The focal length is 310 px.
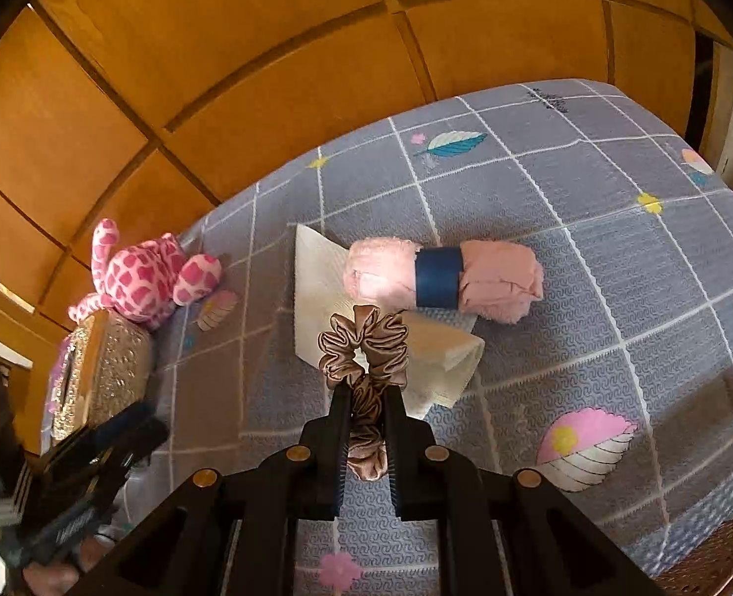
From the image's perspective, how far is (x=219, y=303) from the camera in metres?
0.32

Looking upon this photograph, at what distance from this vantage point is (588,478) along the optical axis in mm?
118

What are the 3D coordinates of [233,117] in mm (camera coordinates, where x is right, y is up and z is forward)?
(-194, 267, 359)

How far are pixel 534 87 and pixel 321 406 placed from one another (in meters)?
0.49

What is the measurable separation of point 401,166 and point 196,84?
316 mm

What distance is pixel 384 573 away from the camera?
12.9 centimetres

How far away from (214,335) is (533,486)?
31.4 centimetres

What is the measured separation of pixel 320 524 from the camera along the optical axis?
6.34 inches

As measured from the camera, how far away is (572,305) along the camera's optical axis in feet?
0.57

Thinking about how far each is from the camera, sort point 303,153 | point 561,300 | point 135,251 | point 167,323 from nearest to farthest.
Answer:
point 561,300 < point 135,251 < point 167,323 < point 303,153

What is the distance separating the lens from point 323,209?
1.058 feet

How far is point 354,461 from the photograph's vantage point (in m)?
0.12

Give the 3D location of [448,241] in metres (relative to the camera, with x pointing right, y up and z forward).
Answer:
(0.067, 0.047, 0.242)

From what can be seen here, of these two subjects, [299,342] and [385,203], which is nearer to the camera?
[299,342]

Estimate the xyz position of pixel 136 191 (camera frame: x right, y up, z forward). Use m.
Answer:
(-0.404, 0.194, 0.399)

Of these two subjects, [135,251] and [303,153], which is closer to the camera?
[135,251]

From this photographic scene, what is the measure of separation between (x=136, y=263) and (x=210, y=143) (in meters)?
0.23

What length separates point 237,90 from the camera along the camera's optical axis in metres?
0.33

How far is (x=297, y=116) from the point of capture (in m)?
0.38

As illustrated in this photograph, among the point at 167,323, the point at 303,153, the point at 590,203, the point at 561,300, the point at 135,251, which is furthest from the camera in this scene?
the point at 303,153

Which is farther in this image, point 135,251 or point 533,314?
point 135,251

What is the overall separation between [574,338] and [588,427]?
0.06 meters

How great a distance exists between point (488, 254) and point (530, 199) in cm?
10.6
